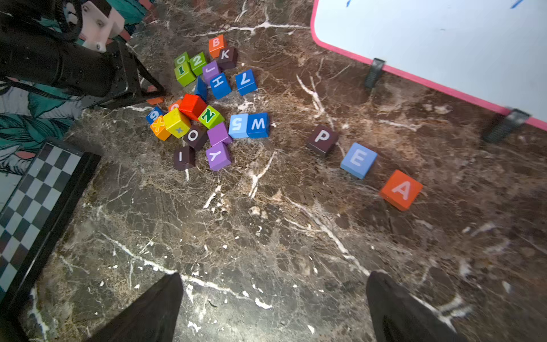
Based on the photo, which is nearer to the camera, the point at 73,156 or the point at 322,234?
the point at 322,234

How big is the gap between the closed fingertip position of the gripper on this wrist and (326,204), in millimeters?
159

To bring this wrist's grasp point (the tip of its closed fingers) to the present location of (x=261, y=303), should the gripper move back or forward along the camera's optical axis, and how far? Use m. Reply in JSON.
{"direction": "forward", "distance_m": 0.130}

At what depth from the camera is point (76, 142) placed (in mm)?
413

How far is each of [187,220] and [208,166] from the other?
0.08 m

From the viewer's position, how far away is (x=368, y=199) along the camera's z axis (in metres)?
0.23

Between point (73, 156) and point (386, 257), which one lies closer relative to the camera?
point (386, 257)

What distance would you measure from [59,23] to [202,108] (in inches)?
6.75

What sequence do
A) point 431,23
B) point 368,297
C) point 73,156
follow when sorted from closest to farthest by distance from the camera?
point 368,297
point 431,23
point 73,156

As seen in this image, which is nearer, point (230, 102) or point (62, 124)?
point (230, 102)

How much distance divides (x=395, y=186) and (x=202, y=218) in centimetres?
24.9

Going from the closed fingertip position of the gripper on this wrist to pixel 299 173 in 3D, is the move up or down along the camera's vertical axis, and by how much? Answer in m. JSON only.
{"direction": "up", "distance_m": 0.053}

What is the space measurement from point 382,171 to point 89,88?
0.39 metres

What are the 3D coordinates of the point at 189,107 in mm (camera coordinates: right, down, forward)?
(-130, -101, 307)

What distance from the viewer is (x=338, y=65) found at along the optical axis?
28.7 centimetres

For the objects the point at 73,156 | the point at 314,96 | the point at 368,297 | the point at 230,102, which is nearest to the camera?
the point at 368,297

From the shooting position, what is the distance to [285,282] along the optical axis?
0.23 m

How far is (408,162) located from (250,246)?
215 millimetres

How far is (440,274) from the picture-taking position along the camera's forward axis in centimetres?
18.9

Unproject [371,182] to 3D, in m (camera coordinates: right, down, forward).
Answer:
(0.122, 0.008, 0.230)

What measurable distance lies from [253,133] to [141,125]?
0.24m

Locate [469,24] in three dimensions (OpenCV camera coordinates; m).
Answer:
(0.189, -0.134, 0.181)

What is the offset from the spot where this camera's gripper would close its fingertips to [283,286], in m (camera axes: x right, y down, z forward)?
(0.015, 0.070, 0.129)

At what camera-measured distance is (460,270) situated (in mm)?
185

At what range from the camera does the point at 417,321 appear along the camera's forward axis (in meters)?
0.06

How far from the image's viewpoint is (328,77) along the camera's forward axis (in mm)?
286

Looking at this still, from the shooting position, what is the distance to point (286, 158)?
0.27 m
